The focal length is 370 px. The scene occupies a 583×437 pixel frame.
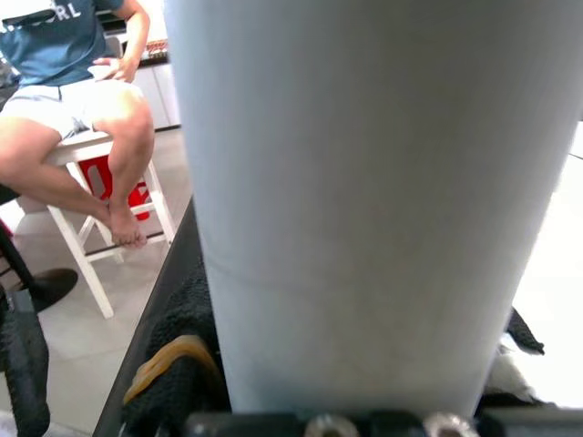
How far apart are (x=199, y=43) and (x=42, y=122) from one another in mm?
1134

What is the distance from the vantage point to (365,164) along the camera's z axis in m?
0.05

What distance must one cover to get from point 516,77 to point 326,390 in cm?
5.8

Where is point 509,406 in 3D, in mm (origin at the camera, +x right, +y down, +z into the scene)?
(41, 36, 69)

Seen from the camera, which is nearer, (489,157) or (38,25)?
(489,157)

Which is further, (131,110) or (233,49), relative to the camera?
(131,110)

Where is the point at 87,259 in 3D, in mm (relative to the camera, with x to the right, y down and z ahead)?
(-697, 155, 1240)

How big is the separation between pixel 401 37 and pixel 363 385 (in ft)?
0.18

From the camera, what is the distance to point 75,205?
104.5 centimetres

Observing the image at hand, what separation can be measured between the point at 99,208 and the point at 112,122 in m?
0.28

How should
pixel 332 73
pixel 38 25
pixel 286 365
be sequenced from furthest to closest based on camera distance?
1. pixel 38 25
2. pixel 286 365
3. pixel 332 73

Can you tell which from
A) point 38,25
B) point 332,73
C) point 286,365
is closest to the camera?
point 332,73

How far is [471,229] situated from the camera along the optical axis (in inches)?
2.09

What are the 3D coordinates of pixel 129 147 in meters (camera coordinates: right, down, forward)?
(-0.452, -0.183, 1.011)

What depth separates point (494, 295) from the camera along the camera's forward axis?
0.06 m

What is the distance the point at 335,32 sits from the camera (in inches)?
1.67

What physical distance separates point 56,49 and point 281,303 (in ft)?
4.01

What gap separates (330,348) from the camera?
0.06 m

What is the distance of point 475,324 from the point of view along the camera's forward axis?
6.2 centimetres

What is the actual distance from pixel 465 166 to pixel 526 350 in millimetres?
46

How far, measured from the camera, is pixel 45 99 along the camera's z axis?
992 mm

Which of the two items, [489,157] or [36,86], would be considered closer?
[489,157]

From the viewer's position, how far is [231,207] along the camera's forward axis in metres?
0.06
